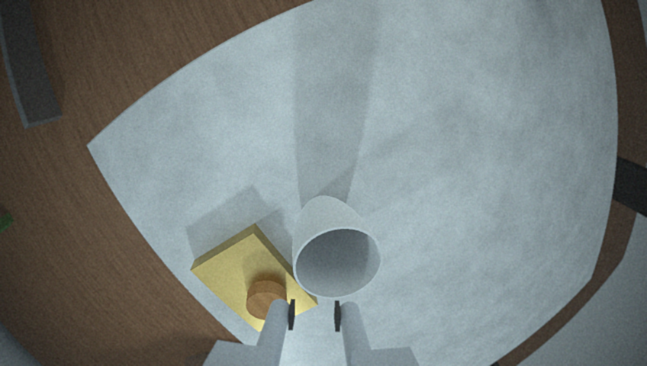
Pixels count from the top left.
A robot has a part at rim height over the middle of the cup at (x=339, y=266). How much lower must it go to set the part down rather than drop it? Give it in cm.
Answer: approx. 7.8 cm
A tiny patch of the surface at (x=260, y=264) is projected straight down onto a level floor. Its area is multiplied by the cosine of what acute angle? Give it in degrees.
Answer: approx. 0°
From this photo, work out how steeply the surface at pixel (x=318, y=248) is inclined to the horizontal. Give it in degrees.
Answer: approx. 77°
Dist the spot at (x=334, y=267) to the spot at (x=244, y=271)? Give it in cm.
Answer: approx. 9.1 cm
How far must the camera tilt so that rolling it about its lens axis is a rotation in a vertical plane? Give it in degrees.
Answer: approx. 68°
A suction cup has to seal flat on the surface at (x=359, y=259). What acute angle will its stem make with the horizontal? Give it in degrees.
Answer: approx. 4°
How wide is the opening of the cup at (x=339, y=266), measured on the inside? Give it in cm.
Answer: approx. 6.1 cm
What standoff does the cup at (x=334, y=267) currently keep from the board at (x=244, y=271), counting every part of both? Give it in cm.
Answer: approx. 3.3 cm
